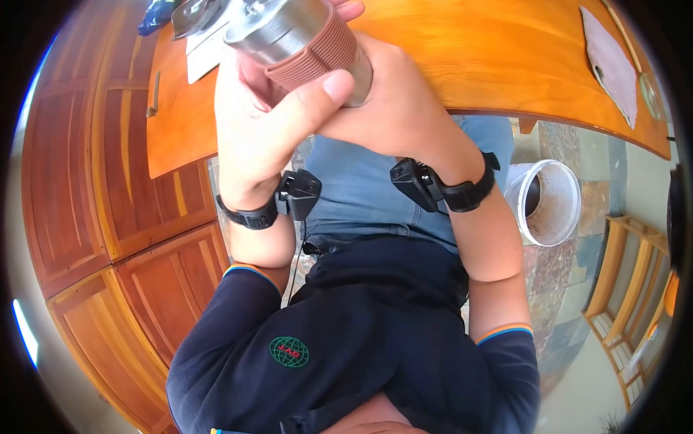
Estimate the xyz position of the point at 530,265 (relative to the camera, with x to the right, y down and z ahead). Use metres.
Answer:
(0.916, 0.235, 0.806)

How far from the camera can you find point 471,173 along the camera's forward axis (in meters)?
0.16

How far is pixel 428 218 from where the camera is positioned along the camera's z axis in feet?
1.22

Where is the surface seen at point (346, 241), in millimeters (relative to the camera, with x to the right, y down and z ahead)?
(0, 44, 402)

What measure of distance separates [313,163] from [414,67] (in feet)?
1.17

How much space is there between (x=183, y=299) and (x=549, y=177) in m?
1.75

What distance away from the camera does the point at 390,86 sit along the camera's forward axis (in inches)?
4.94

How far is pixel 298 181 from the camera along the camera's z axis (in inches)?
8.07

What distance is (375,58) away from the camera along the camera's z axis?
121mm

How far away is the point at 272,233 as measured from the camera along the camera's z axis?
0.799ft

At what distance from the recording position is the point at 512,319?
193 mm

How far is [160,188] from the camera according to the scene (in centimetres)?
88.5

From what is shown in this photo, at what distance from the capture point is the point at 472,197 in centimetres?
17.1

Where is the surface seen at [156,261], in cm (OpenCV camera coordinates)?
(-96.7, 22.0, 80.8)
